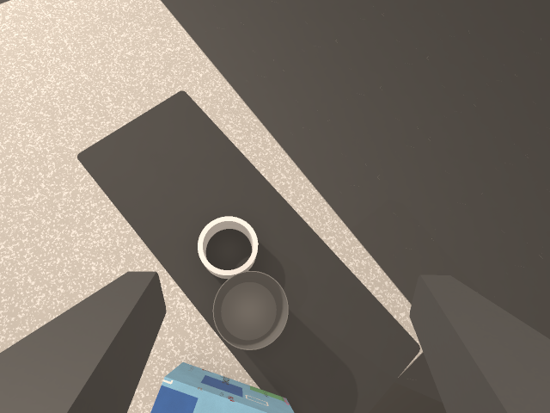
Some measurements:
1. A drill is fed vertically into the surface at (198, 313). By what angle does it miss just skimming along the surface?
88°
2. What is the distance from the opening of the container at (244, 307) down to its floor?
10.4 cm
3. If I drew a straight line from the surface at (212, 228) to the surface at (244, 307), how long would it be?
13.3 cm
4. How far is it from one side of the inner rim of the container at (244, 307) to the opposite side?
9.2 cm
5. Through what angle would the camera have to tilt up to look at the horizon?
71°
